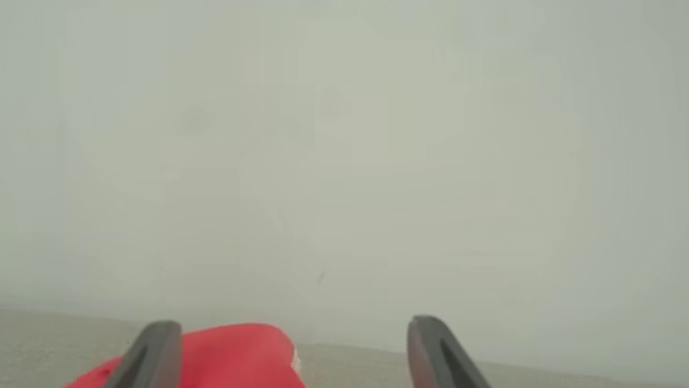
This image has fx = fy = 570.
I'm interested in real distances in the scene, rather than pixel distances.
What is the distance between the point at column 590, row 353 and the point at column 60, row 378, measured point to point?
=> 458 millimetres
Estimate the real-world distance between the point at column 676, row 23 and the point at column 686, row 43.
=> 17 millimetres
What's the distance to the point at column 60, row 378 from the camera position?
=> 336 millimetres
